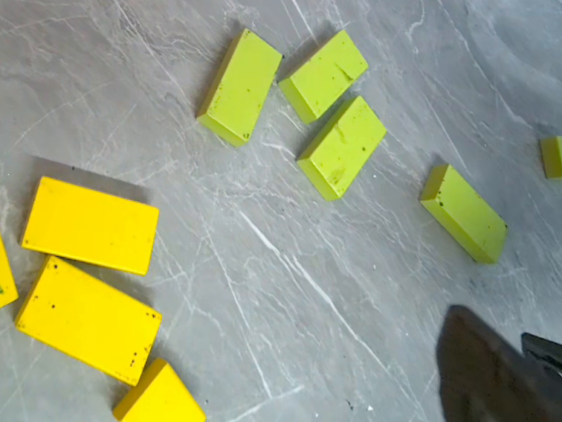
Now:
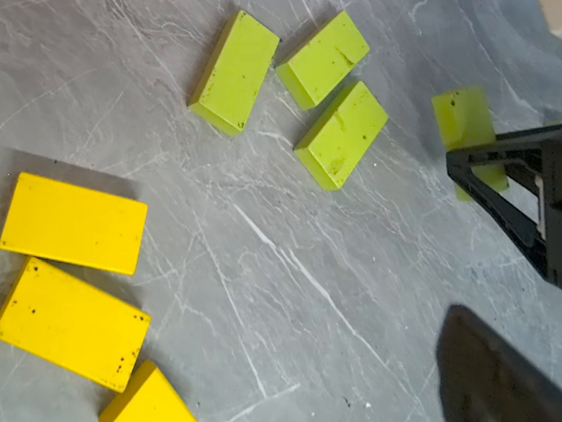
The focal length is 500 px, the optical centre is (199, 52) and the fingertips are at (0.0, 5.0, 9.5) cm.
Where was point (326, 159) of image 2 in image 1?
[327, 169]
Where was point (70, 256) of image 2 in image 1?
[87, 255]
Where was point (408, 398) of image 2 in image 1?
[409, 403]
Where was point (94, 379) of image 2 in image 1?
[108, 372]
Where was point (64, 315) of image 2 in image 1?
[81, 311]
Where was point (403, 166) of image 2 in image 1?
[401, 178]
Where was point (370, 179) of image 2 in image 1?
[370, 190]
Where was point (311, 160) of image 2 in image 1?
[313, 170]
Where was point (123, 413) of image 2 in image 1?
[135, 406]
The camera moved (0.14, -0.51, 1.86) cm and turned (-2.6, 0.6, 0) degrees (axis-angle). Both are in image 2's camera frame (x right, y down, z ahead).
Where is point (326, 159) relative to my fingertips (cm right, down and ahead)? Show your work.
Match in image 1: (327, 169)
Lens distortion: small, but non-square pixels can throw off triangulation
Depth by eye ≈ 28.2 cm
Right of the camera ≈ 7.2 cm
Down from the camera ≈ 5.7 cm
Offset = (right, down, depth) - fingertips = (7.2, 5.7, 28.2) - (0.0, 5.0, 9.5) = (7.2, 0.7, 18.7) cm
Between the fingers? no
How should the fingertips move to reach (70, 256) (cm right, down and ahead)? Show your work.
Match in image 1: (87, 255)
Lens distortion: small
Corrected for the turn = (87, 255) rotated by (2.6, -0.6, 0) degrees = (83, 229)
Shift in y = 229 - 256 = -27 px
Pixels from centre = 229 - 52 = 177 px
Depth = (focal length · move down - pixels from centre · move ahead) / shift = (500 · (-0.51) - 177 · 1.86) / (-27) = (-255 - 329.22) / (-27) = -584.22 / (-27) = 21.6 cm
Right of the camera ≈ -5.6 cm
Down from the camera ≈ 8.2 cm
Offset = (right, down, depth) - fingertips = (-5.6, 8.2, 21.6) - (0.0, 5.0, 9.5) = (-5.6, 3.2, 12.1) cm
Between the fingers? no
